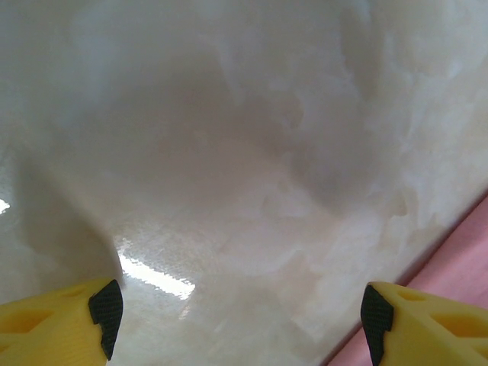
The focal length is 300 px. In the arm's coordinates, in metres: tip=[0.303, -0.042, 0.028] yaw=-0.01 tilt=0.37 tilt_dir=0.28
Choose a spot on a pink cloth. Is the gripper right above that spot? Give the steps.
Pink cloth: pixel (454, 274)
Going straight down, the gripper lands at: (224, 264)
Error right in the image: about 0.124 m
Error up in the image: about -0.034 m
Image right, in the arm's axes = (cos(yaw), sin(yaw)) = (cos(-0.01), sin(-0.01)) = (1.000, -0.010)
Image up, in the arm's axes = (-sin(yaw), cos(yaw)) = (0.010, 1.000)
Move = error right * image right + error up * image up = 0.124 * (1.000, -0.010) + (-0.034) * (0.010, 1.000) = (0.124, -0.035) m
Goal = tip + move = (0.303, -0.042) + (0.124, -0.035) = (0.427, -0.077) m
Length of the move = sqrt(0.124^2 + (-0.035)^2) = 0.129 m
Lined up (within 0.02 m)? 0.129 >= 0.02, so no
